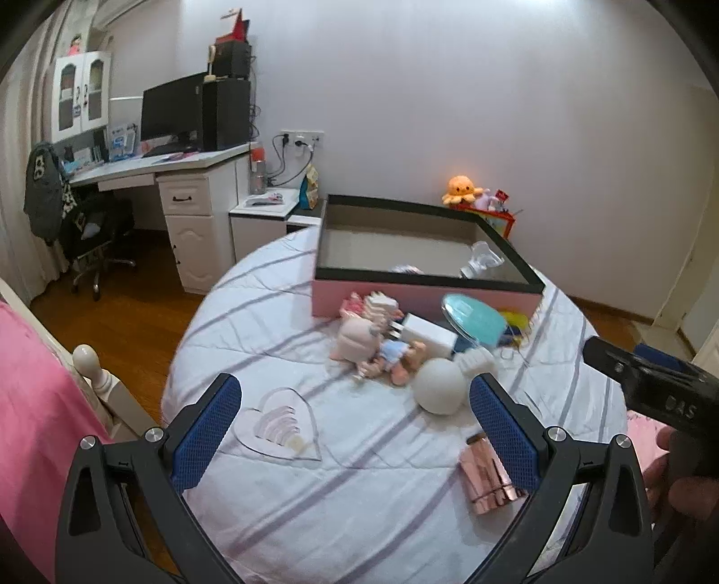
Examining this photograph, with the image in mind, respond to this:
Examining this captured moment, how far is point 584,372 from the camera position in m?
0.239

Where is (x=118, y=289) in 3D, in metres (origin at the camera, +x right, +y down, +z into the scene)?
(-1.462, -0.036, 1.270)

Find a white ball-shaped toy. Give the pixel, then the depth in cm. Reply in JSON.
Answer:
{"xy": [441, 389], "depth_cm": 19.3}

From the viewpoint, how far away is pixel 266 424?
0.182 m

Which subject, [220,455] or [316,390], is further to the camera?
[316,390]

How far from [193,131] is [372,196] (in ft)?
3.601

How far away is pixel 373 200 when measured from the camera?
0.443 meters

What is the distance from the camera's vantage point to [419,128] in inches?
47.19

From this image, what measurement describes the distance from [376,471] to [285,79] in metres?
1.601

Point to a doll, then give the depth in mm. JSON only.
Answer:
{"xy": [395, 355], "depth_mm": 227}

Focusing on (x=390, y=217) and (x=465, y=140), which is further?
(x=465, y=140)

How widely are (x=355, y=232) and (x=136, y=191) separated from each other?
6.806 feet

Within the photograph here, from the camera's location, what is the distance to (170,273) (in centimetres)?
146.0

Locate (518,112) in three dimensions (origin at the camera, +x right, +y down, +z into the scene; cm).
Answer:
(87.7, -96.9, 103.4)

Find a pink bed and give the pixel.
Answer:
(27, 404)

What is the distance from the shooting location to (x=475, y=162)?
1.255 metres

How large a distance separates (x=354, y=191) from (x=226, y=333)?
1.347 metres

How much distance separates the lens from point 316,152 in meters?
1.339

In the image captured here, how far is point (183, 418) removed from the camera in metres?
0.071

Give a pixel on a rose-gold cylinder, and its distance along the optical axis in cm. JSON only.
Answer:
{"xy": [488, 479], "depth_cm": 13.4}

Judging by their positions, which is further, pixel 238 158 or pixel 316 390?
pixel 238 158
